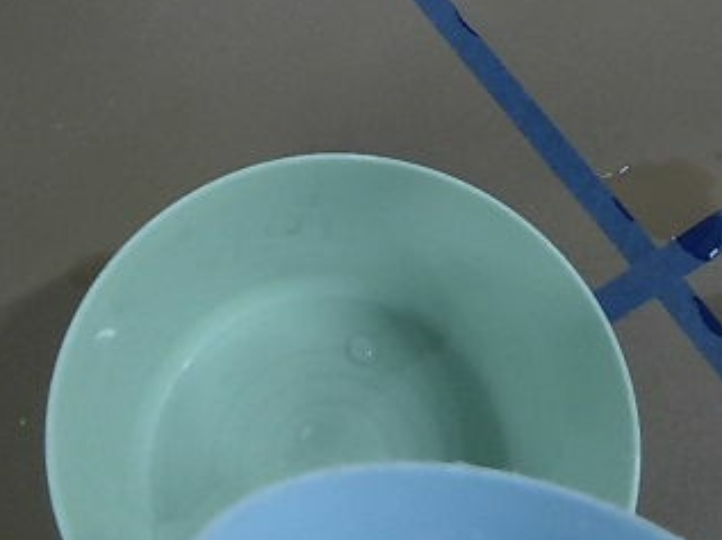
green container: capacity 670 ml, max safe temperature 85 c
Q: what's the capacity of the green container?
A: the green container's capacity is 670 ml.
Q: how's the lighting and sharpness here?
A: dim lighting, a bit soft
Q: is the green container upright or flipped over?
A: it's upright, with its open top facing the camera.
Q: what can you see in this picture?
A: a green bowl-like container, part of a light blue rounded object, and strips of blue tape on a grey-brown surface.
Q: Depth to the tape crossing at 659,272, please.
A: 28.7 cm
